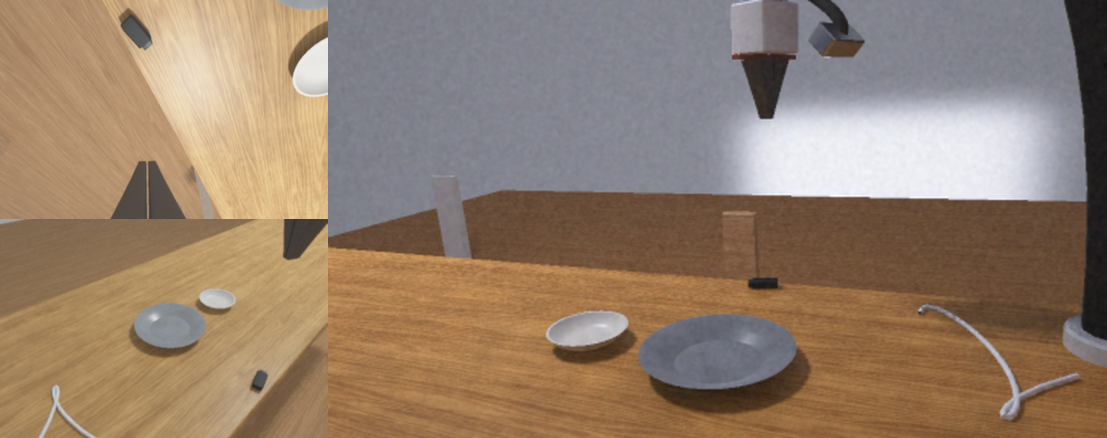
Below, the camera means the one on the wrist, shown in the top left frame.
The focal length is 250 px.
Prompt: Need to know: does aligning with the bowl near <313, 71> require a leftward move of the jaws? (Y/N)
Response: N.

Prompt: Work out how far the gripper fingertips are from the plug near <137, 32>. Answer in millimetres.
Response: 222

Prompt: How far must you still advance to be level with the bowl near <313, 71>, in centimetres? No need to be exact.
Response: 23

